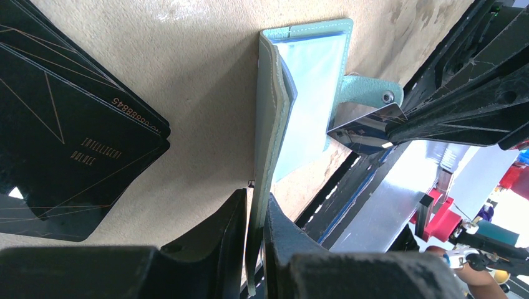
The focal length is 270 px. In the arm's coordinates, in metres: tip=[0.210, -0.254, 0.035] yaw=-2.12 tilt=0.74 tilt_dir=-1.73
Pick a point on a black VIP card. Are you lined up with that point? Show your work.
Black VIP card: at (26, 35)
Going straight down, the gripper lands at: (224, 170)
Error right in the image ≈ -0.067 m
Error up in the image ≈ 0.086 m
Image right, in the arm's axes = (cos(yaw), sin(yaw)) = (cos(-2.12), sin(-2.12)) = (-0.522, -0.853)
Image up, in the arm's axes = (-sin(yaw), cos(yaw)) = (0.853, -0.522)
Move = error right × image right + error up × image up = -0.067 × (-0.522, -0.853) + 0.086 × (0.853, -0.522) = (0.108, 0.012) m
Target = tip + move = (0.210, -0.254) + (0.108, 0.012) = (0.318, -0.242) m
Length of the move = √(0.108² + 0.012²) = 0.109 m
Lined up (within 0.02 m)? 0.109 ≥ 0.02, so no
